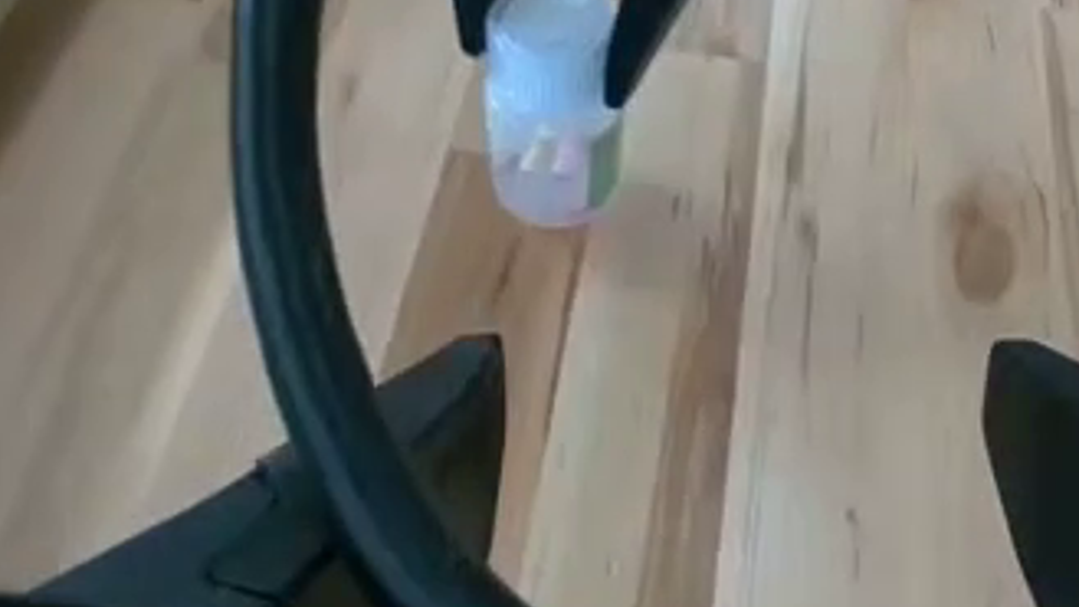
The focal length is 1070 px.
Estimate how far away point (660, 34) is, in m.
0.229
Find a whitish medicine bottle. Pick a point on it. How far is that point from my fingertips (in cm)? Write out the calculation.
Where the fingertips would meet: at (767, 391), depth ≈ 11.0 cm
Whitish medicine bottle: at (549, 129), depth ≈ 25.0 cm
Ahead = object depth − fingertip depth = 25.0 − 11.0 = 14.0 cm
Right of the fingertips ≈ -3.8 cm
Down from the fingertips ≈ -3.7 cm
Total distance = √(ahead² + right² + down²) = √(14.0² + (-3.8)² + (-3.7)²) = 15.0 cm
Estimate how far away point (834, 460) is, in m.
0.256
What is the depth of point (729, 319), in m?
0.276
